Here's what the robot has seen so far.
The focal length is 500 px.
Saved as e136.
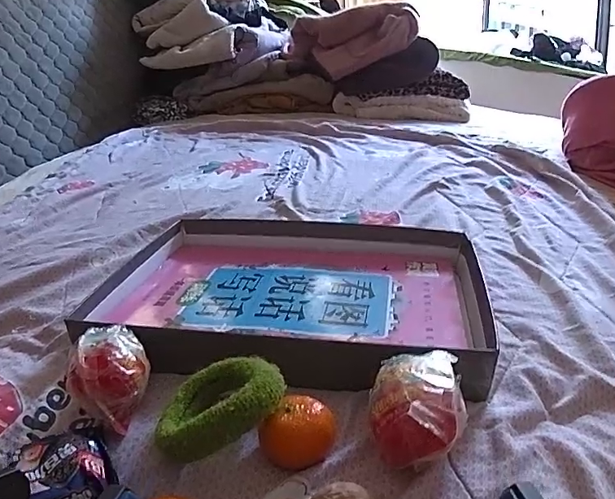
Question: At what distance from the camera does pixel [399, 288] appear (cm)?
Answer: 43.7 centimeters.

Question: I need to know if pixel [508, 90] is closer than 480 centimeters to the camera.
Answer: Yes.

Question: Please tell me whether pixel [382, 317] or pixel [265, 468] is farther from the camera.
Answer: Pixel [382, 317].

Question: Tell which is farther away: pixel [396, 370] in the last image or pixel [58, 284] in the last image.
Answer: Pixel [58, 284] in the last image.

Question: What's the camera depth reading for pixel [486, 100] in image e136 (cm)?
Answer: 282.7 centimeters.

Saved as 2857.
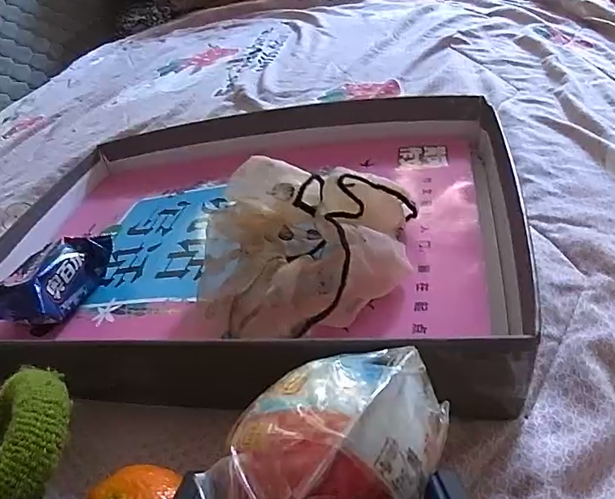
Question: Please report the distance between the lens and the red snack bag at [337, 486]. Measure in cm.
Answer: 9.3 centimeters.

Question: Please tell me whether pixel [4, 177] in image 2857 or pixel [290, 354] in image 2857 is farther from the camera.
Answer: Pixel [4, 177] in image 2857.

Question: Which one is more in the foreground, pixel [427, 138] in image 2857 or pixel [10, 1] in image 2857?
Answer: Pixel [427, 138] in image 2857.

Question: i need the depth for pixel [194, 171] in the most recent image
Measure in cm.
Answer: 36.4 centimeters.

